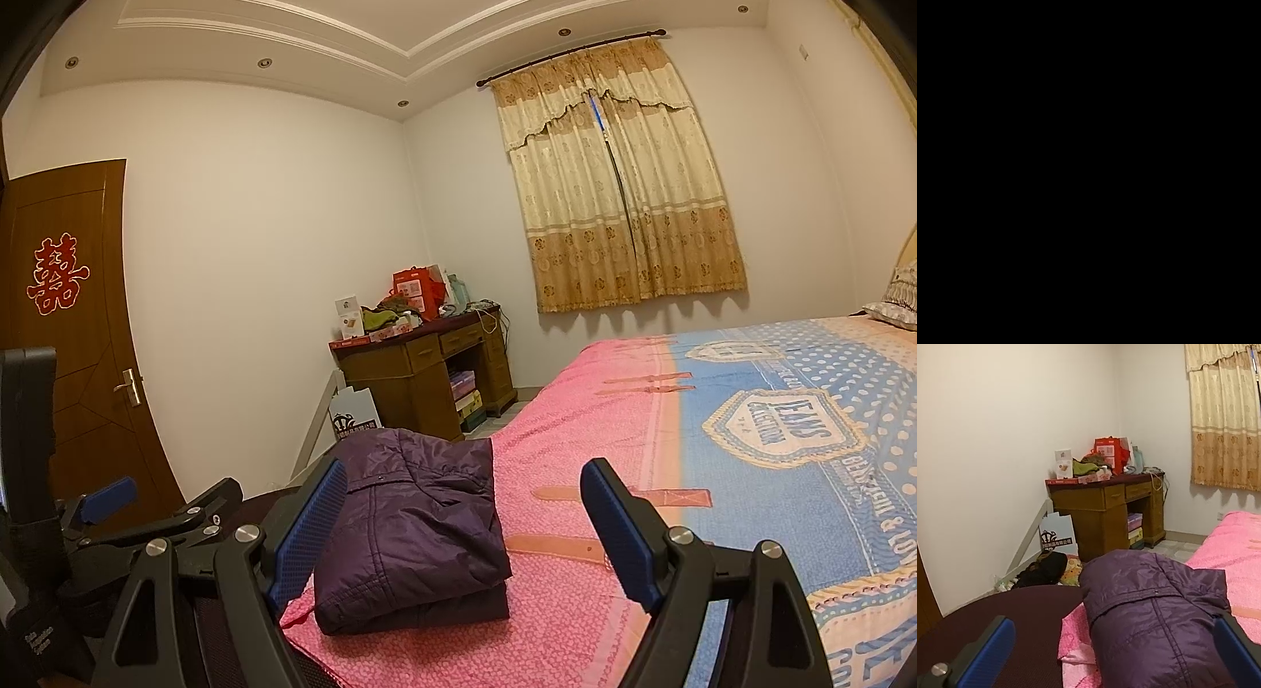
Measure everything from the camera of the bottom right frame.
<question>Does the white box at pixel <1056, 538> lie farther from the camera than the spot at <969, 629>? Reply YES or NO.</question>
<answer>YES</answer>
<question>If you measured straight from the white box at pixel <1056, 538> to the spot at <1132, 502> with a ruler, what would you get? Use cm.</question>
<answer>86.2cm</answer>
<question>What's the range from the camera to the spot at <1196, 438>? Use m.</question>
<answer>2.163m</answer>
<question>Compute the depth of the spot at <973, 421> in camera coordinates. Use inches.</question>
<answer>57.1in</answer>
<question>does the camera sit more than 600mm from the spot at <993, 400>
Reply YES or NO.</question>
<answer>YES</answer>
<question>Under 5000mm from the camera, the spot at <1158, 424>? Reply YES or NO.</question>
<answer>YES</answer>
